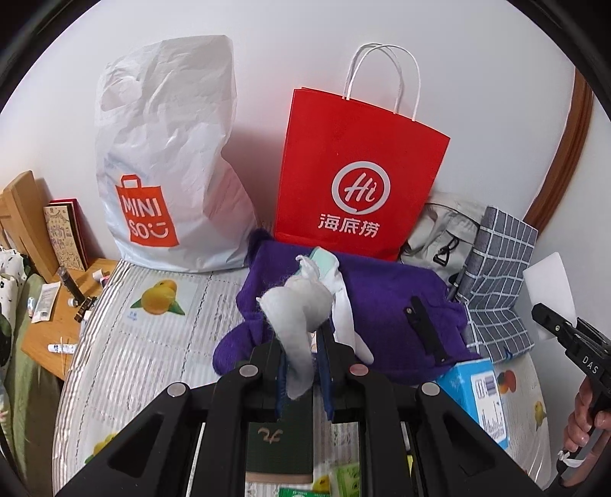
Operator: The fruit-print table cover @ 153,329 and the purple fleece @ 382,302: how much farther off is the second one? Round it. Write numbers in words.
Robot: Eleven centimetres
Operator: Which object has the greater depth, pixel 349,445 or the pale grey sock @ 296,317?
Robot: Pixel 349,445
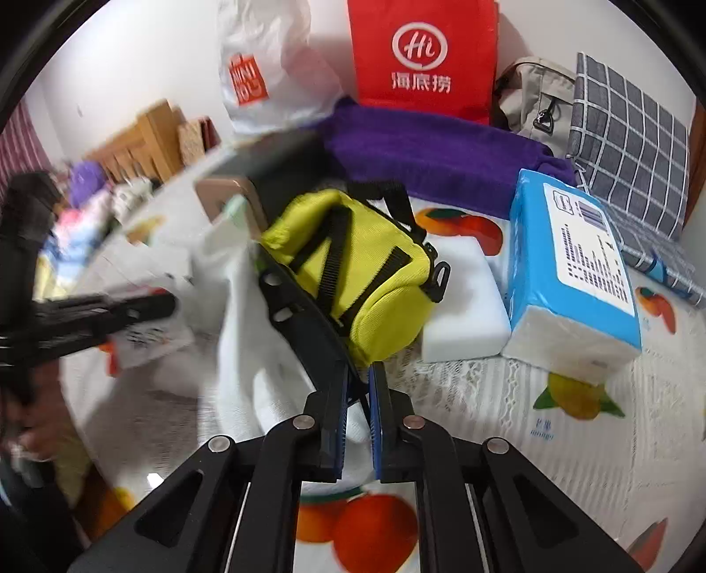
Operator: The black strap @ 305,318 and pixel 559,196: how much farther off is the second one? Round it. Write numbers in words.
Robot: Three centimetres
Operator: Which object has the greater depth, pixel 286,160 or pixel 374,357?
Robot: Pixel 286,160
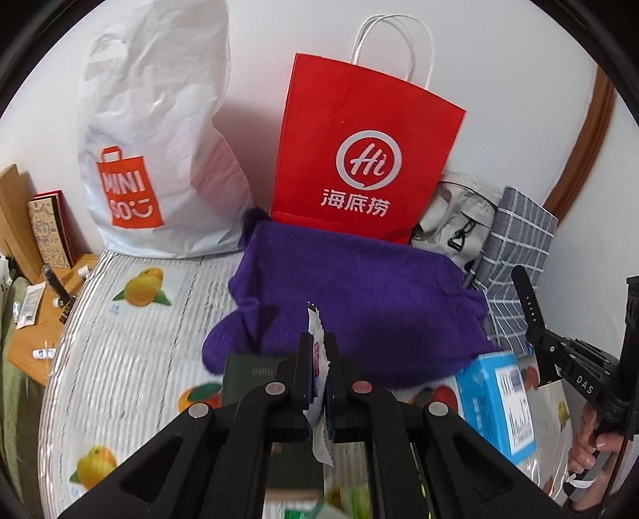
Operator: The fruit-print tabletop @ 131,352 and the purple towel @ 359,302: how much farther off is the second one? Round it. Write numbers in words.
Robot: Twelve centimetres
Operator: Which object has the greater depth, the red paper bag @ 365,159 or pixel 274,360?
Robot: The red paper bag @ 365,159
